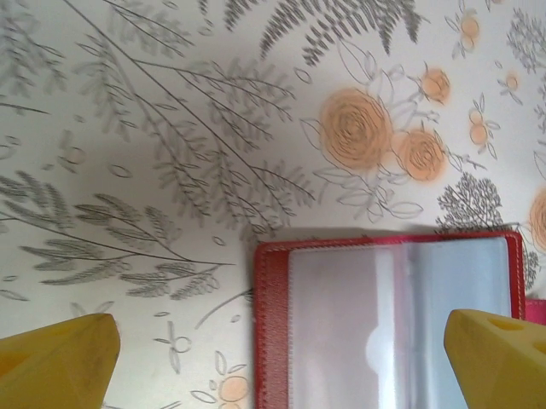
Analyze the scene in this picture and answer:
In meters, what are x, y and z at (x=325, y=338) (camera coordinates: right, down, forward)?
(0.023, 0.062, 0.154)

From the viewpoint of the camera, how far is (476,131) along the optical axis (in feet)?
0.613

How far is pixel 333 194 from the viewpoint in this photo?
157 mm

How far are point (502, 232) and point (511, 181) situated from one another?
32 millimetres

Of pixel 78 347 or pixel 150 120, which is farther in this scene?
pixel 150 120

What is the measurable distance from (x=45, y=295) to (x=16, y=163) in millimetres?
49

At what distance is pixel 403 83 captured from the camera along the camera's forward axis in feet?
0.563

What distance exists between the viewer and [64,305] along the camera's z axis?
12.1 cm

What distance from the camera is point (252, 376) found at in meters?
0.144

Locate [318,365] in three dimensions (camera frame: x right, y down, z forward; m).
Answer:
(0.020, 0.074, 0.152)

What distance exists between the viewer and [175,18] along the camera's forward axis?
0.447 feet

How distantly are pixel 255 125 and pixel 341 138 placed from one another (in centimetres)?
4.3

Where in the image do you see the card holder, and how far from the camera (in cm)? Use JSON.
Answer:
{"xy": [384, 323], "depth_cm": 16.4}

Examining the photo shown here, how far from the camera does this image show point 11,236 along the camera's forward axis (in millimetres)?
117

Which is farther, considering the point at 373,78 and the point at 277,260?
the point at 373,78

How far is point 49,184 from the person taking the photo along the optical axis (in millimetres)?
121

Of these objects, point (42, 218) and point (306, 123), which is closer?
point (42, 218)

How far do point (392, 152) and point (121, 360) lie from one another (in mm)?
153
